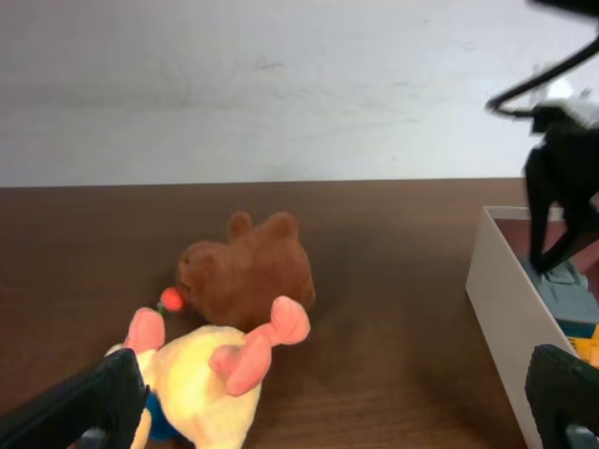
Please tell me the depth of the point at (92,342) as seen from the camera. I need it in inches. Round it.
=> About 14 inches
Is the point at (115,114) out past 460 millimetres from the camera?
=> Yes
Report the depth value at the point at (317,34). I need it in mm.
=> About 530 millimetres
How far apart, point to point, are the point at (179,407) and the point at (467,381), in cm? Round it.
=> About 20 centimetres
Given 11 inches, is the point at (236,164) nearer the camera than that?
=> No
